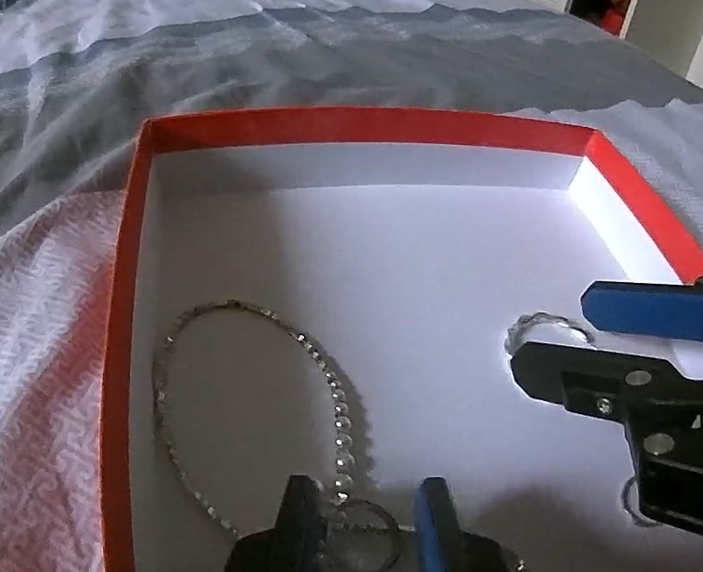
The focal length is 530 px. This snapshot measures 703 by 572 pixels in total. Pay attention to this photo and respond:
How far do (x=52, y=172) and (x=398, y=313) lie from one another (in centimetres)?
17.8

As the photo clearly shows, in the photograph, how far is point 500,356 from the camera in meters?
0.18

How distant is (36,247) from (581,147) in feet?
0.81

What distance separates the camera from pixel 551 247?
0.22 m

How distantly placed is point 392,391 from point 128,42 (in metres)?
0.37

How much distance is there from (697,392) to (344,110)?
0.528 ft

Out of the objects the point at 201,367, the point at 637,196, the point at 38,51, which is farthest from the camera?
the point at 38,51

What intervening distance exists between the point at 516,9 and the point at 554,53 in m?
0.18

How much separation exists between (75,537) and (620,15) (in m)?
1.67

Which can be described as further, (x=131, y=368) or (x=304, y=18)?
(x=304, y=18)

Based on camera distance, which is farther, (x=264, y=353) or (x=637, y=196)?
(x=637, y=196)

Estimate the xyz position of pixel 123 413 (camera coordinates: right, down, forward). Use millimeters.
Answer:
(-56, 30, 118)

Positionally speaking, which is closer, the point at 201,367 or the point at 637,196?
the point at 201,367

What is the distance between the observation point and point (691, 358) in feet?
0.57

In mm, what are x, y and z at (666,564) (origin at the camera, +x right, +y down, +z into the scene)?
(96, 82, 124)

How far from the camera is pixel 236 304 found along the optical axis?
6.99 inches

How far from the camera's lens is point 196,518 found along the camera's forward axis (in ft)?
0.41

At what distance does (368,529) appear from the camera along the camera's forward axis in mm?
129

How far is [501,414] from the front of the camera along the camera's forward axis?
15.9 cm

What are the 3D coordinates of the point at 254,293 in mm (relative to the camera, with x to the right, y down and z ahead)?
(-34, 2, 183)

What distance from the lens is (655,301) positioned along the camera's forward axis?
0.16m

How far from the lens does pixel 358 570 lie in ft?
0.40

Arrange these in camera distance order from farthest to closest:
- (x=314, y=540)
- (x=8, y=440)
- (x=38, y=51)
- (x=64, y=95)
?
(x=38, y=51) → (x=64, y=95) → (x=8, y=440) → (x=314, y=540)
